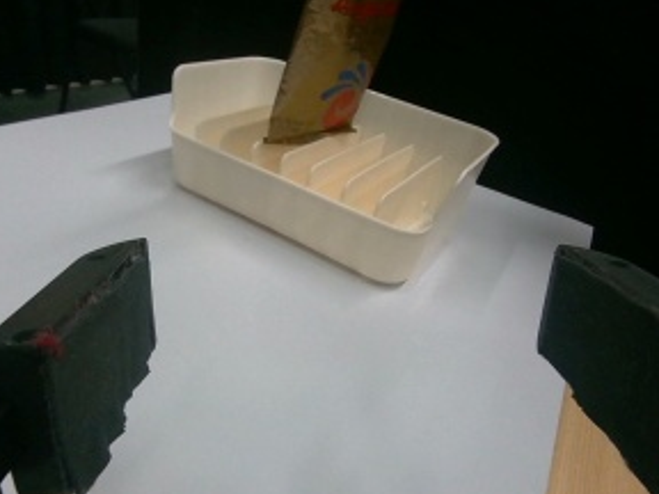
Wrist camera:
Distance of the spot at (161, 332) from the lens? Approximately 26cm.
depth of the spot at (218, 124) Looks like 38cm.
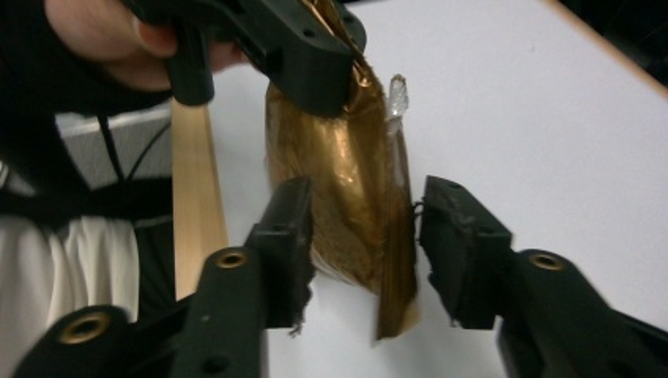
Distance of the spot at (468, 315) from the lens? Approximately 8cm.
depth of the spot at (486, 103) Looks like 39cm.
